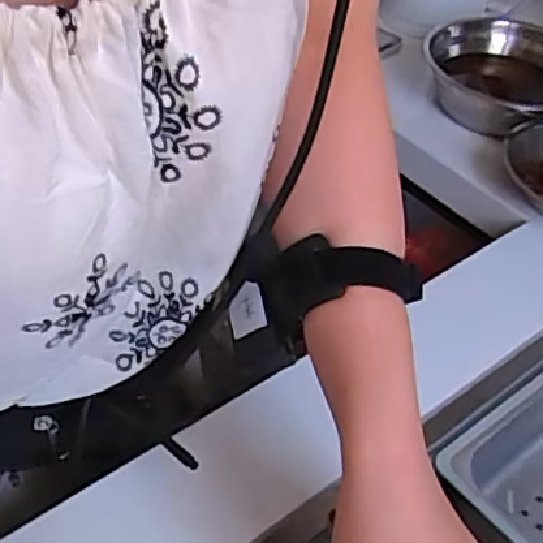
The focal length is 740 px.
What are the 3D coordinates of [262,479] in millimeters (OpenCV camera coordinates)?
(-6, 142, 501)

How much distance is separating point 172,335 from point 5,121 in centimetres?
21.7

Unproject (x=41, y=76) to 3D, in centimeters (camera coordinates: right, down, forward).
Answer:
(-7.5, -6.4, 23.9)

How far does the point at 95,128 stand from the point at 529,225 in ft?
1.867

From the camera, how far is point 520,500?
2.056 ft

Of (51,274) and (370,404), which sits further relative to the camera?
(370,404)

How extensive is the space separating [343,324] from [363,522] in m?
0.096

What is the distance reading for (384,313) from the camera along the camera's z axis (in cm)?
37.7

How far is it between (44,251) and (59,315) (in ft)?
0.184

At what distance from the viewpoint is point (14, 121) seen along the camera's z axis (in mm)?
241

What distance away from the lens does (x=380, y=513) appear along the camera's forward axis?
34.6 centimetres

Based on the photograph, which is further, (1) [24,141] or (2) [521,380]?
(2) [521,380]

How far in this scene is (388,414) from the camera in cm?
35.7

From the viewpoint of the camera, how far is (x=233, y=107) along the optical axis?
30.4 cm

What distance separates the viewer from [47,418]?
485mm

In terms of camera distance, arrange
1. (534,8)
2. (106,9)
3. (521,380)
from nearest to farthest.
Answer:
1. (106,9)
2. (521,380)
3. (534,8)

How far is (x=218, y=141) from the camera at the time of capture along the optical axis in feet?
1.025

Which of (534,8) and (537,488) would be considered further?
(534,8)

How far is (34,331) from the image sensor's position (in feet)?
1.079

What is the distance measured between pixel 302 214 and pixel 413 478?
0.472 feet

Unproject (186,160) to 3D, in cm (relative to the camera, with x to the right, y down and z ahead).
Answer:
(-3.7, -4.8, 32.1)

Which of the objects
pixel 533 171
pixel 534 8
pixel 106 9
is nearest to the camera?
pixel 106 9
